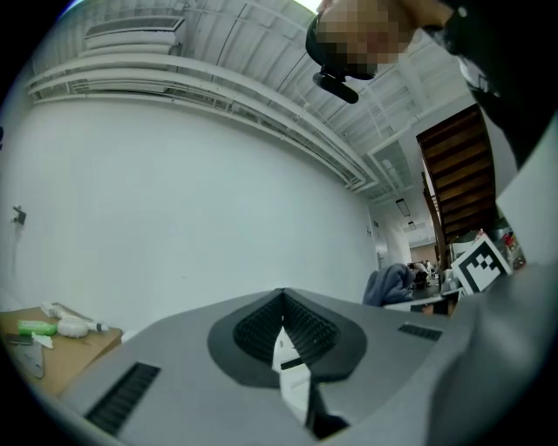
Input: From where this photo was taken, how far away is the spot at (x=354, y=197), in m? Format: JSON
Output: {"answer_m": 2.191}
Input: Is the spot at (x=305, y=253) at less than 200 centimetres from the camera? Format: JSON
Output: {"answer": true}
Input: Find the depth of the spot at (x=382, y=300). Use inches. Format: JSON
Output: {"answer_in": 5.8}
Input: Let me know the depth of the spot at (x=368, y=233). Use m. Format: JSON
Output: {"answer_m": 2.137}
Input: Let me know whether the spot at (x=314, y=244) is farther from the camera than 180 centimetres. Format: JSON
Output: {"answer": false}
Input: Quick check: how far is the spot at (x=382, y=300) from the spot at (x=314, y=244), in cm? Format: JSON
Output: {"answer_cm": 116.9}
